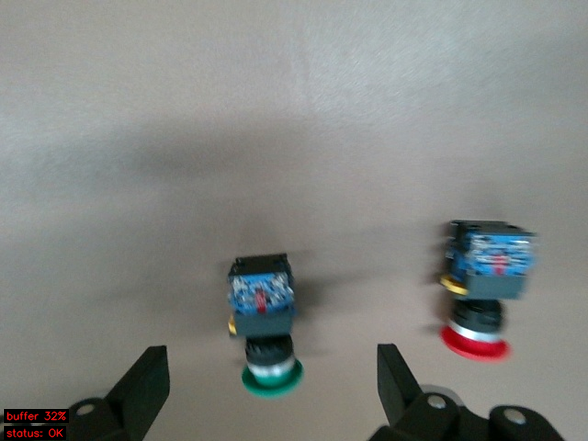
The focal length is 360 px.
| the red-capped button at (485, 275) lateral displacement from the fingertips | Right: 114 millimeters |
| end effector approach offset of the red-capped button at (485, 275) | 30 millimeters |
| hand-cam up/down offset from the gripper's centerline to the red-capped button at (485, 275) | Up: 27 millimeters |
